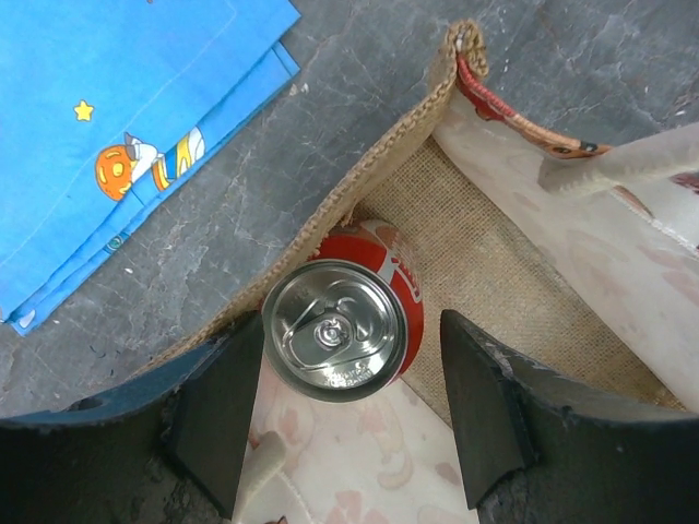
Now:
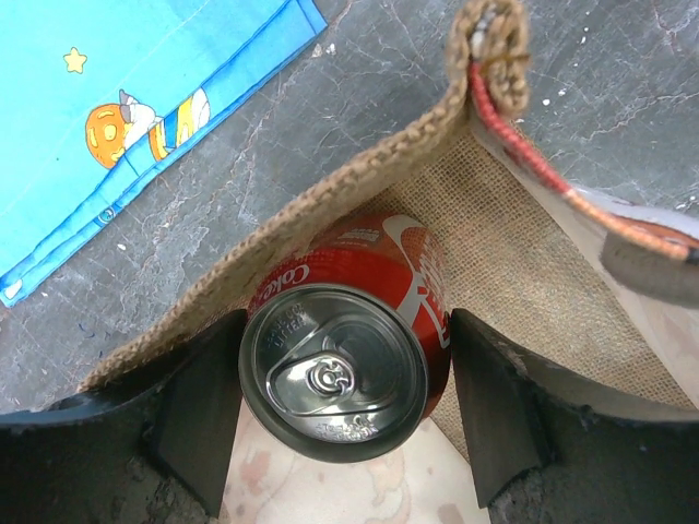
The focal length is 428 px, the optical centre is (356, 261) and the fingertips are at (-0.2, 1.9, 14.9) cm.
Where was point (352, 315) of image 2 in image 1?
[345, 282]
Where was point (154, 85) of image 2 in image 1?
[155, 127]
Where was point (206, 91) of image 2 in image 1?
[201, 128]
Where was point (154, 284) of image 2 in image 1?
[160, 301]
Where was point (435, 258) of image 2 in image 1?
[406, 247]
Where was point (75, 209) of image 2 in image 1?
[86, 239]
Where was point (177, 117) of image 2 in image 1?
[176, 152]
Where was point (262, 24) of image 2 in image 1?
[246, 71]
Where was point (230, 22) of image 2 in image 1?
[219, 71]
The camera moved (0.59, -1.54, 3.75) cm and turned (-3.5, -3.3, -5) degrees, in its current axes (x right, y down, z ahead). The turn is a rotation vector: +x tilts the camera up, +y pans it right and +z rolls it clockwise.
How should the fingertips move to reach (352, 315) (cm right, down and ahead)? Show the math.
Match in image 1: (345, 282)
Lens distortion: small
With the camera's turn undone = (345, 282) rotated by (3.5, 3.3, 5) degrees = (369, 256)
Shift in y = 256 - 315 = -59 px
Pixels from centre = 256 - 261 = -5 px
Depth = (focal length · move down - pixels from centre · move ahead) / shift = (428 · (-1.54) - (-5) · 3.75) / (-59) = (-659.12 - (-18.75)) / (-59) = -640.37 / (-59) = 10.9 cm
Right of the camera = (x - centre x) · depth / focal length = (352 - 356) · 10.9 / 428 = -0.1 cm
Down from the camera = (y - centre y) · depth / focal length = (315 - 261) · 10.9 / 428 = 1.4 cm
Offset = (right, down, depth) - fingertips = (-0.1, 1.4, 10.9) - (-0.2, 1.9, 14.9) = (0.1, -0.5, -4.0) cm
Is that point where the fingertips would close? no
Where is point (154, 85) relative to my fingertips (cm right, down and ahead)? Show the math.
Match in image 1: (155, 127)
Lens distortion: small
With the camera's turn undone = (155, 127) rotated by (3.5, 3.3, 5) degrees = (194, 85)
Shift in x = 194 - 154 = 40 px
Pixels from centre = 194 - 356 = -162 px
Depth = (focal length · move right - pixels from centre · move ahead) / shift = (428 · 0.59 - (-162) · 3.75) / 40 = (252.52 - (-607.5)) / 40 = 860.02 / 40 = 21.5 cm
Right of the camera ≈ -10.3 cm
Down from the camera ≈ -8.9 cm
Offset = (right, down, depth) - fingertips = (-10.3, -8.9, 21.5) - (-0.2, 1.9, 14.9) = (-10.1, -10.8, 6.6) cm
Is that point where the fingertips would close? no
